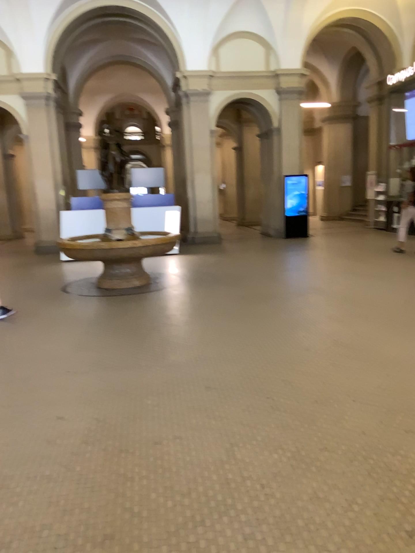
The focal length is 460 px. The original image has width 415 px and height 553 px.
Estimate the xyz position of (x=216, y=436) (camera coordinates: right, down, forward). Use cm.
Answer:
(5, 96, 273)

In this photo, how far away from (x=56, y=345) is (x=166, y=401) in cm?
178

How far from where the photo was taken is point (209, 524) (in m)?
2.01

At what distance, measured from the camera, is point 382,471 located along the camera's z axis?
7.60 ft

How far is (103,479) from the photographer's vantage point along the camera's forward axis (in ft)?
7.75

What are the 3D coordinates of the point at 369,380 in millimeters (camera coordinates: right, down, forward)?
(1188, 776, 3383)

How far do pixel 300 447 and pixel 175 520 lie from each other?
85 cm

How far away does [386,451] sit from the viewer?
2.48m

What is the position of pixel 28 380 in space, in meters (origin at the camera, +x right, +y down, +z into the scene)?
(-1.45, 0.85, 3.69)

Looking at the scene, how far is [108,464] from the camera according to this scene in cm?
249

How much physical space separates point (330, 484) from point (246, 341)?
7.20ft

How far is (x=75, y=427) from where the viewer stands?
2.90 metres

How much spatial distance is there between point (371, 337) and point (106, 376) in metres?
2.44

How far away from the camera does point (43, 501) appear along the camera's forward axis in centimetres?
222

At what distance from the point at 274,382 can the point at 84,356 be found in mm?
1787

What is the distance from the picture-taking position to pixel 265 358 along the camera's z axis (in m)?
3.93

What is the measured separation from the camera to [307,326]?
4.72 m
